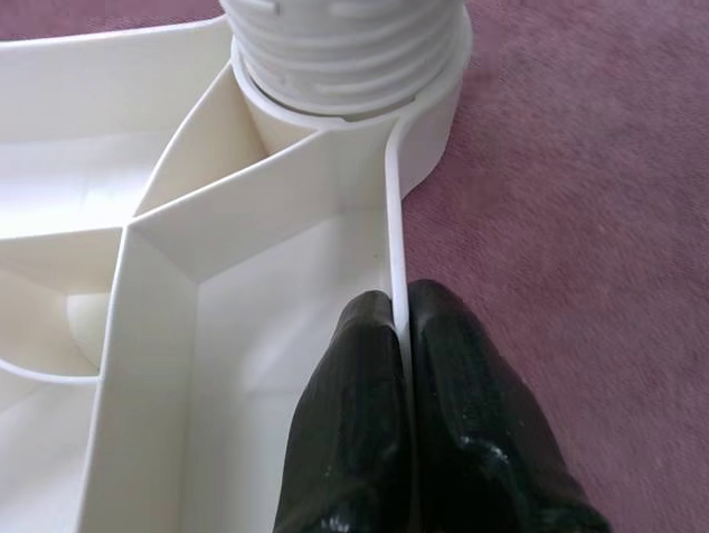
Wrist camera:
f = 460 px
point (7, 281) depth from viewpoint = 150 millimeters
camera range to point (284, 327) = 150 millimeters
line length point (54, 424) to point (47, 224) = 81 millimeters
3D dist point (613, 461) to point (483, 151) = 105 millimeters
